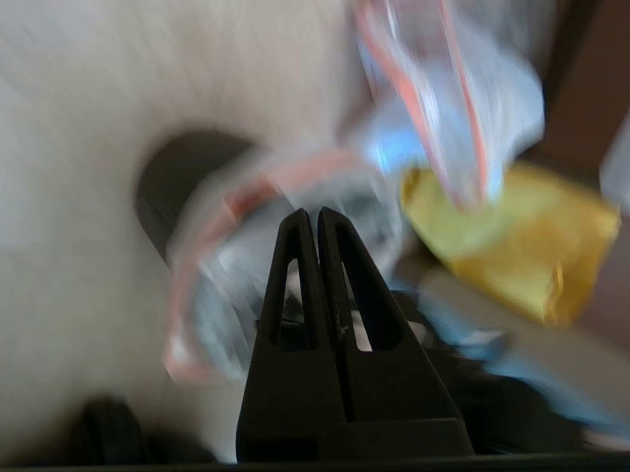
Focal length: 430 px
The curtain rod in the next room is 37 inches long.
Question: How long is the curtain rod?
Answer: The curtain rod is 37 inches long.

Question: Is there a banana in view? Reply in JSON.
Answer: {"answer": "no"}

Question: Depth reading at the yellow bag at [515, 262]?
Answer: 30.6 in

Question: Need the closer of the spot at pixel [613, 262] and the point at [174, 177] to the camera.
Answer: The point at [174, 177]

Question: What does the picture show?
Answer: A black gripper points at a blurry group of clear plastic bags with pinkish-orange edges, next to a shiny yellow item on a pale surface.

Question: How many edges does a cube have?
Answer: A cube has 12 edges.

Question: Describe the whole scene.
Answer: A black two-fingered gripper reaches in from the bottom over a pale, beige surface. Ahead of it are clear plastic bags with pinkish-orange edges, a dark rounded object and a shiny yellow packet-like item. The view is blurry, with brown areas along the right side.

